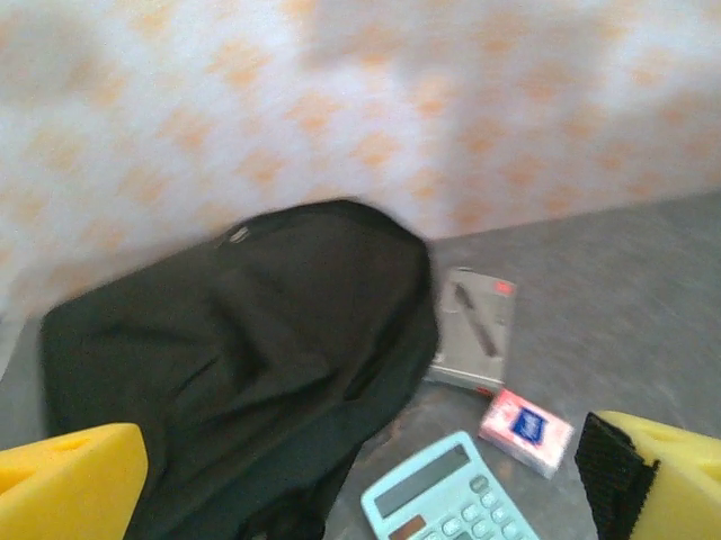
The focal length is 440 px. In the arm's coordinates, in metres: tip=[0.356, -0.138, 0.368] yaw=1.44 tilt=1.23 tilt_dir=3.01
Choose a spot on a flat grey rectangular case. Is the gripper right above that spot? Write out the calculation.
Flat grey rectangular case: pixel (474, 332)
Where the gripper would land: below the picture
Gap right in the picture ≈ 0.128 m
Gap up in the picture ≈ 0.265 m
Picture right, in the arm's axes = (cos(yaw), sin(yaw)) = (cos(1.44), sin(1.44)) = (0.130, 0.991)
Picture up, in the arm's axes = (-sin(yaw), cos(yaw)) = (-0.991, 0.130)
Move = gap right × picture right + gap up × picture up = 0.128 × (0.130, 0.991) + 0.265 × (-0.991, 0.130) = (-0.246, 0.161) m
Goal = tip + move = (0.356, -0.138) + (-0.246, 0.161) = (0.110, 0.023) m
Distance to move = √((-0.246)² + 0.161²) = 0.294 m
Lined up (within 0.02 m)? 0.294 ≥ 0.02, so no
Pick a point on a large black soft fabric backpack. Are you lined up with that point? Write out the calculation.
Large black soft fabric backpack: pixel (248, 349)
Where the gripper would land: below the picture
Gap right in the picture ≈ -0.104 m
Gap up in the picture ≈ 0.194 m
Picture right, in the arm's axes = (cos(yaw), sin(yaw)) = (cos(1.44), sin(1.44)) = (0.130, 0.991)
Picture up, in the arm's axes = (-sin(yaw), cos(yaw)) = (-0.991, 0.130)
Move = gap right × picture right + gap up × picture up = -0.104 × (0.130, 0.991) + 0.194 × (-0.991, 0.130) = (-0.206, -0.078) m
Goal = tip + move = (0.356, -0.138) + (-0.206, -0.078) = (0.150, -0.216) m
Distance to move = √((-0.206)² + (-0.078)²) = 0.220 m
Lined up (within 0.02 m)? 0.220 ≥ 0.02, so no
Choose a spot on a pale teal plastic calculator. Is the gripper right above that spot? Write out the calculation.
Pale teal plastic calculator: pixel (445, 495)
Where the gripper would land: below the picture
Gap right in the picture ≈ 0.073 m
Gap up in the picture ≈ 0.093 m
Picture right, in the arm's axes = (cos(yaw), sin(yaw)) = (cos(1.44), sin(1.44)) = (0.130, 0.991)
Picture up, in the arm's axes = (-sin(yaw), cos(yaw)) = (-0.991, 0.130)
Move = gap right × picture right + gap up × picture up = 0.073 × (0.130, 0.991) + 0.093 × (-0.991, 0.130) = (-0.083, 0.084) m
Goal = tip + move = (0.356, -0.138) + (-0.083, 0.084) = (0.273, -0.054) m
Distance to move = √((-0.083)² + 0.084²) = 0.118 m
Lined up (within 0.02 m)? 0.118 ≥ 0.02, so no
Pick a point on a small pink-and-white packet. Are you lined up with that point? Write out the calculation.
Small pink-and-white packet: pixel (526, 430)
Where the gripper would land: below the picture
Gap right in the picture ≈ 0.159 m
Gap up in the picture ≈ 0.151 m
Picture right, in the arm's axes = (cos(yaw), sin(yaw)) = (cos(1.44), sin(1.44)) = (0.130, 0.991)
Picture up, in the arm's axes = (-sin(yaw), cos(yaw)) = (-0.991, 0.130)
Move = gap right × picture right + gap up × picture up = 0.159 × (0.130, 0.991) + 0.151 × (-0.991, 0.130) = (-0.129, 0.177) m
Goal = tip + move = (0.356, -0.138) + (-0.129, 0.177) = (0.227, 0.039) m
Distance to move = √((-0.129)² + 0.177²) = 0.219 m
Lined up (within 0.02 m)? 0.219 ≥ 0.02, so no
